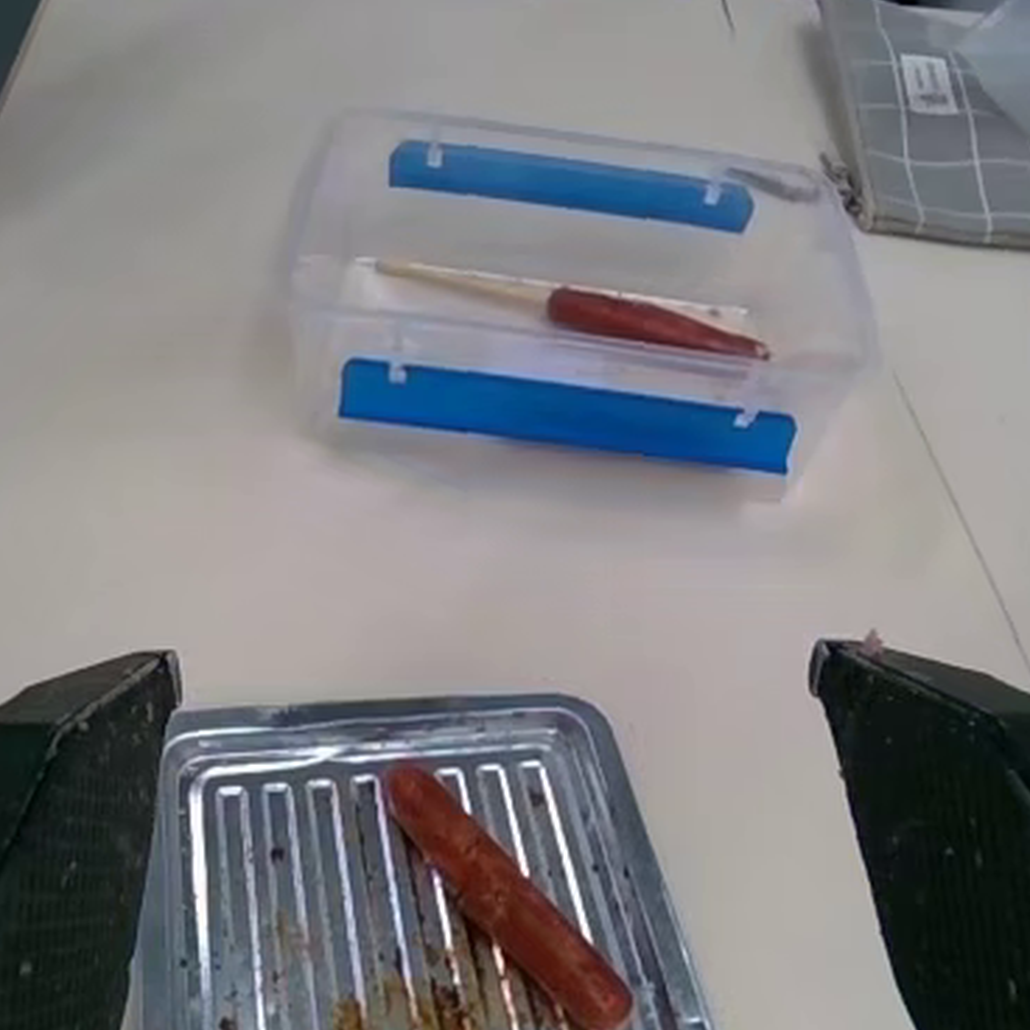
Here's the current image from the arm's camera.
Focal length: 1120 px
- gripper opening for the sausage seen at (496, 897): 0.017m.
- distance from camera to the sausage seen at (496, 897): 0.281m.
